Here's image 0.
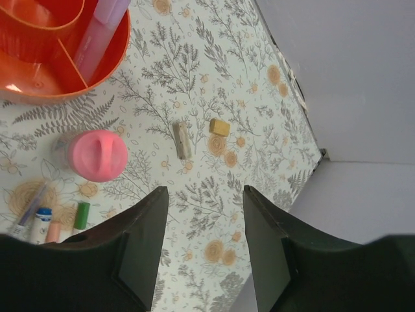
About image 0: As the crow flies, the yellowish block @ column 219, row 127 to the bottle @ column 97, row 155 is 249 mm.
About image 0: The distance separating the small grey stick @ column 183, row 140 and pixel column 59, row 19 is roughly 195 mm.
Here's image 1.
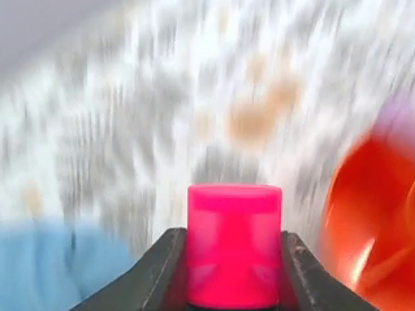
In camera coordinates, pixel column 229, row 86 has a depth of 500 mm.
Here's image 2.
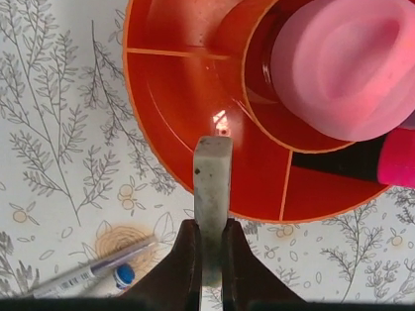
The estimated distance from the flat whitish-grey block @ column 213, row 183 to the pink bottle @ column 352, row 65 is 55 mm.
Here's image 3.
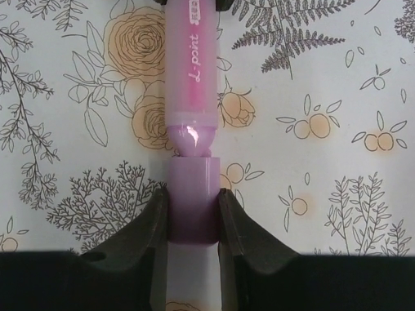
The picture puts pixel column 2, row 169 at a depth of 148 mm.
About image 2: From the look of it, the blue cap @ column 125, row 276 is 283 mm from the camera.
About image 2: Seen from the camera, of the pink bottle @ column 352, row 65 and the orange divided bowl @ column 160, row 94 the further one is the orange divided bowl.
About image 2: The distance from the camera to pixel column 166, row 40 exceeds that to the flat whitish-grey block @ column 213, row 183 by 93 mm.
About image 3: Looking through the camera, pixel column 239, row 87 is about 164 mm away.
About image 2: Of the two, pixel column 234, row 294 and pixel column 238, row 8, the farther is pixel column 238, row 8.
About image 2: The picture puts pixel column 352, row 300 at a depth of 323 mm.
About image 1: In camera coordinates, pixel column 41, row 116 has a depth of 505 mm.
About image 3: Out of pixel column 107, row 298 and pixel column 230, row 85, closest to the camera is pixel column 107, row 298.
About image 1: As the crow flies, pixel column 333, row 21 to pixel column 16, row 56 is 318 mm.
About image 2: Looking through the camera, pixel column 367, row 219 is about 299 mm away.
